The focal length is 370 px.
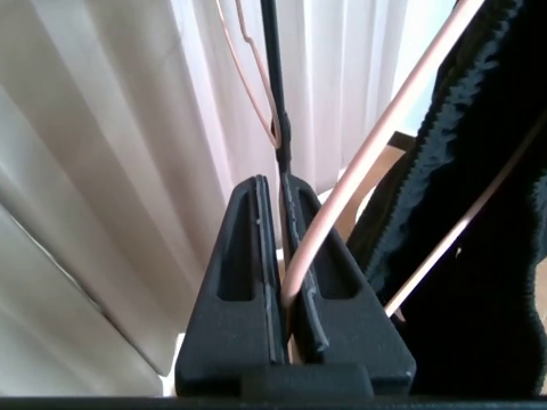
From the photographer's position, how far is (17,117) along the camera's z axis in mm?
518

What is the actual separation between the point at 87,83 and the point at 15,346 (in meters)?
0.513

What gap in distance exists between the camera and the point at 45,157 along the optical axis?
573 millimetres

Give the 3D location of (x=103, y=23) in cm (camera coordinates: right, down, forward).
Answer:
(-26.0, -27.9, 54.6)

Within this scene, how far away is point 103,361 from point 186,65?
0.717 metres

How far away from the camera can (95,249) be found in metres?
0.721

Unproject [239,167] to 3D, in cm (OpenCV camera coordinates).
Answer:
(-8.4, -9.3, 91.1)

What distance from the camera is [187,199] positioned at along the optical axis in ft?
2.759

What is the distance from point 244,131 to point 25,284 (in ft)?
1.772

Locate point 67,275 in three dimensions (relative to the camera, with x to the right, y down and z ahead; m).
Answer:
(-0.401, 0.136, 0.694)

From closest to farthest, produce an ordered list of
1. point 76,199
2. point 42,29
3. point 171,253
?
point 42,29
point 76,199
point 171,253

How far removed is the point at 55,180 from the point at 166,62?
0.926 feet

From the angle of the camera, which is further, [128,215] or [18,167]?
[128,215]

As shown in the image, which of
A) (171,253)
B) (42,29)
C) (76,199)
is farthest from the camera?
(171,253)

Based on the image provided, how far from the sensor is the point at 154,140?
703 millimetres

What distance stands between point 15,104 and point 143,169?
25.0 centimetres

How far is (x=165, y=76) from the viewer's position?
0.658m

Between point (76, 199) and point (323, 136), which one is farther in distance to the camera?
point (323, 136)

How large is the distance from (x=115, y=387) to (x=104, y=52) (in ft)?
2.746

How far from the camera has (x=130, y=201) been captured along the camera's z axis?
2.402 feet

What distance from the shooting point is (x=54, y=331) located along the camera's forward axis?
0.727m

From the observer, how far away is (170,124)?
0.711 meters

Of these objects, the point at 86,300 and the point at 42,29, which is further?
the point at 86,300
